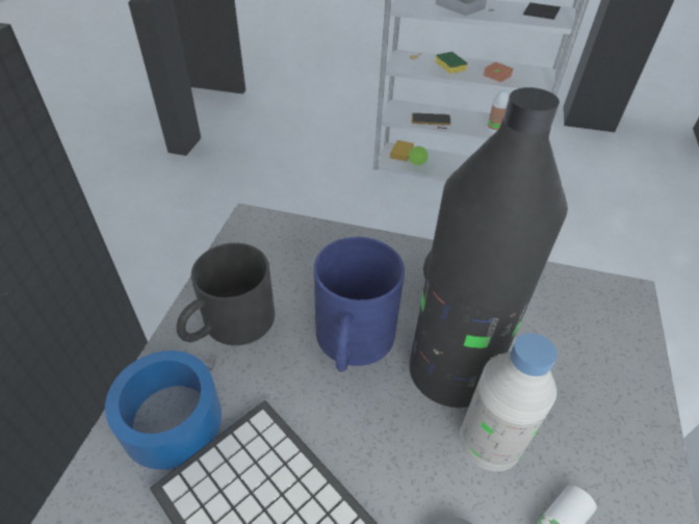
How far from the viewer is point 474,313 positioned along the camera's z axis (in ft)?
1.379

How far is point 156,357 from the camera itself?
498 mm

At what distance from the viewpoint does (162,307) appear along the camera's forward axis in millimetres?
1624

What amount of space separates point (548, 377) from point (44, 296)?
29.40 inches

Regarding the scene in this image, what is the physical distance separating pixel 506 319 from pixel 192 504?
0.306 m

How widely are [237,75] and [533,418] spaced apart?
2462mm

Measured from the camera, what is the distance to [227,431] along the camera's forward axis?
19.01 inches

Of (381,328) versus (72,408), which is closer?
(381,328)

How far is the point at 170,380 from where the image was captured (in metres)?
0.520

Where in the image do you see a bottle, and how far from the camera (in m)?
[488, 251], 0.372 m

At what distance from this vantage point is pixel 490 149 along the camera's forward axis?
0.355 meters

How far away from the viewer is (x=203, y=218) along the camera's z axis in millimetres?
1927

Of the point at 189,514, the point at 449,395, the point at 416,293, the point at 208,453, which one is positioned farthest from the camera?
the point at 416,293

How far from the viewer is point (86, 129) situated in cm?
235.1

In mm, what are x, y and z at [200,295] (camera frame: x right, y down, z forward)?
(-154, 35, 522)

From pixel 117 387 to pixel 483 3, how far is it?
1.692 metres

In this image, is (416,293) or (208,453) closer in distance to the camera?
(208,453)

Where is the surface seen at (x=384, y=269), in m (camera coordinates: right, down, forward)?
(0.036, 0.008, 0.557)

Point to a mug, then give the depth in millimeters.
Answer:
(230,280), 606 millimeters
